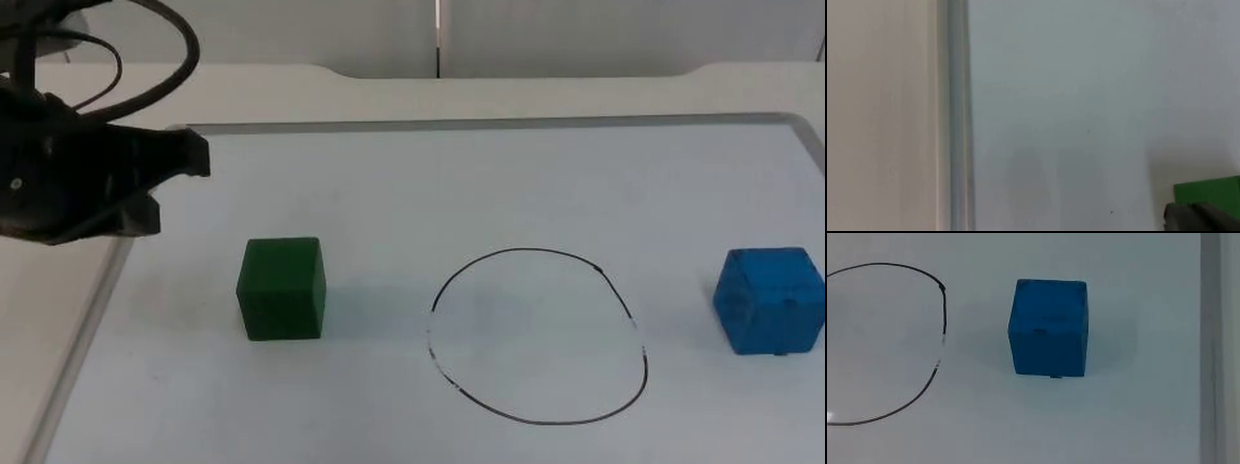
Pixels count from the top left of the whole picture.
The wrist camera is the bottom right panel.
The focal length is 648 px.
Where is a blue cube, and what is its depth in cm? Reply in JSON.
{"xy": [1049, 327], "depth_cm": 42.6}
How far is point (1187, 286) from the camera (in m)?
0.523
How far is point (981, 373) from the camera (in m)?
0.469
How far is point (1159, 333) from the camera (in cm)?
49.1
